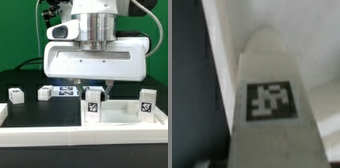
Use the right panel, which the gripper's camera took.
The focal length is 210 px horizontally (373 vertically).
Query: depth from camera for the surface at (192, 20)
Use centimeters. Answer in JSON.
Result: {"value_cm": 13.9}
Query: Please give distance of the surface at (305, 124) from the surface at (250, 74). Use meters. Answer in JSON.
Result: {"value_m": 0.031}
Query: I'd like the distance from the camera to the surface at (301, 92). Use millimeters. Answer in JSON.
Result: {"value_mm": 84}
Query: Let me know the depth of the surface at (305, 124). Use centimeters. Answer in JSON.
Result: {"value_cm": 7.3}
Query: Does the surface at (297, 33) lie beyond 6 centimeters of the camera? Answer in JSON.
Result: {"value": true}
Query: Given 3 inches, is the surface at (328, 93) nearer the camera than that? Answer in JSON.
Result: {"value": false}
